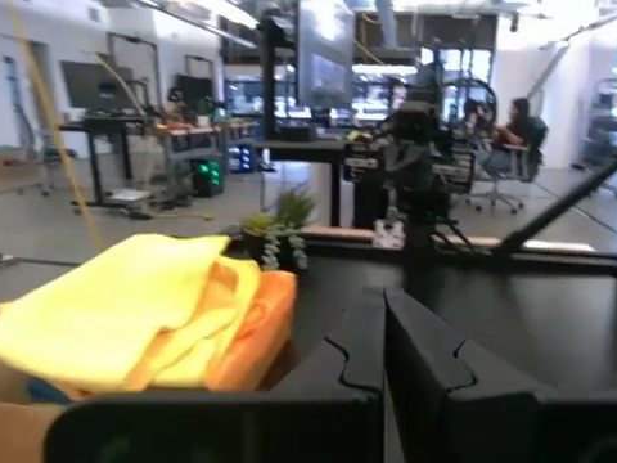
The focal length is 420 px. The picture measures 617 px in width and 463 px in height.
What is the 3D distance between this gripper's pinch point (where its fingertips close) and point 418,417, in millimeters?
38

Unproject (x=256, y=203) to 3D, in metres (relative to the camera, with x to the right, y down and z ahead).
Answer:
(-0.568, -0.307, 4.714)

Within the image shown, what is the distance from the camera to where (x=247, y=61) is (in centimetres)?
563.7

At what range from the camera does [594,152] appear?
15.340ft

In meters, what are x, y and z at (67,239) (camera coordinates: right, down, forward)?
(-2.010, 0.071, 3.656)

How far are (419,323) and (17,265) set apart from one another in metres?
3.692

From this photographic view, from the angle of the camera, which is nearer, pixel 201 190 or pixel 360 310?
pixel 360 310

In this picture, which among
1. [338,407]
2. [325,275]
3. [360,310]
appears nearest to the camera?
[338,407]

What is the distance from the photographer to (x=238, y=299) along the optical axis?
43.6 cm

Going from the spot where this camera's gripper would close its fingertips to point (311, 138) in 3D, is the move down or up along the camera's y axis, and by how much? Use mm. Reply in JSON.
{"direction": "up", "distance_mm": 339}

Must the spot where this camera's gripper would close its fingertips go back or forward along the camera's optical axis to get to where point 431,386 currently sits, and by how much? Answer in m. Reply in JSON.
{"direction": "back", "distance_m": 0.044}

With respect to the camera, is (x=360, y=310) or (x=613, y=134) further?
(x=613, y=134)

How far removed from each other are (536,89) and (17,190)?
6502mm

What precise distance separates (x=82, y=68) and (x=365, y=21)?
307.3 centimetres

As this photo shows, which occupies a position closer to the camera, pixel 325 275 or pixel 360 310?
pixel 360 310

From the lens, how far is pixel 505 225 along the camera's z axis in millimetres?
3681

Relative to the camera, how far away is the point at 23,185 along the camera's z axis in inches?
217.02

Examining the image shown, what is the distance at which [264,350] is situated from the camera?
0.394 meters

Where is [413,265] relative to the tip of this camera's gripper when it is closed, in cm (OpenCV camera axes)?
(16.0, 3.8, 59.0)

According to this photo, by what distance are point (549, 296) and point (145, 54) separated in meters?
5.589

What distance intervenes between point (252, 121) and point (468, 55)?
285.4 cm

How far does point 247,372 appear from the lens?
357 millimetres

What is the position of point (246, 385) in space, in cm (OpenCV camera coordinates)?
(-5.3, 13.2, 36.0)

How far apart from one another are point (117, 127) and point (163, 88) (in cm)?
113.0

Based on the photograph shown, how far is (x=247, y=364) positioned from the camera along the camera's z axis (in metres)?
0.356

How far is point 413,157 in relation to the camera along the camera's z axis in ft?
1.753

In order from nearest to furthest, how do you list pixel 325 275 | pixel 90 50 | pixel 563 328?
pixel 563 328
pixel 325 275
pixel 90 50
